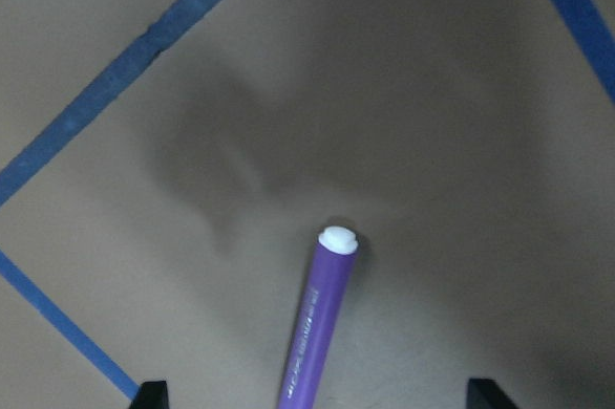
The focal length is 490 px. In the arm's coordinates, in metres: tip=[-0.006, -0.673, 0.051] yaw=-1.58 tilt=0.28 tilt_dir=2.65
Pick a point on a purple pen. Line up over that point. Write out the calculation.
Purple pen: pixel (334, 258)
Spot straight below the gripper: (325, 314)
Offset right in the image ≈ 0.003 m
Offset up in the image ≈ 0.027 m
Image right, in the arm's axes = (cos(yaw), sin(yaw)) = (cos(-1.58), sin(-1.58)) = (-0.009, -1.000)
Image up, in the arm's axes = (-sin(yaw), cos(yaw)) = (1.000, -0.009)
Move = offset right × image right + offset up × image up = 0.003 × (-0.009, -1.000) + 0.027 × (1.000, -0.009) = (0.027, -0.003) m
Target = tip + move = (-0.006, -0.673) + (0.027, -0.003) = (0.021, -0.676) m
Distance to move = √(0.027² + (-0.003)²) = 0.027 m
Lined up before moving (within 0.02 m)? 0.027 ≥ 0.02, so no
